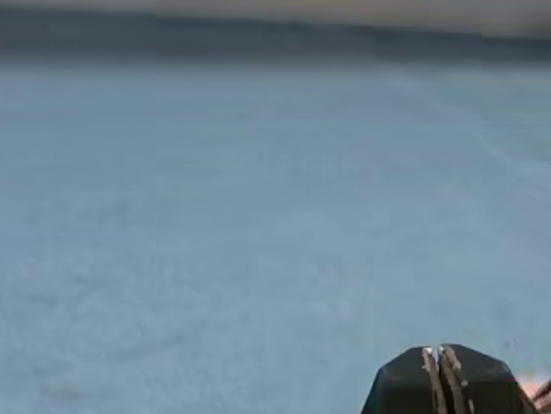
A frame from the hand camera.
- depth of the point at (173, 270): 0.26 m.
- 3D dist the point at (438, 141) to the point at (36, 338): 0.26 m.
- depth separation the point at (438, 141) to the point at (426, 95): 0.06 m.
- camera-nearest of the point at (44, 187) and the point at (166, 352): The point at (166, 352).
- the point at (36, 338) depth (from camera): 0.22 m.
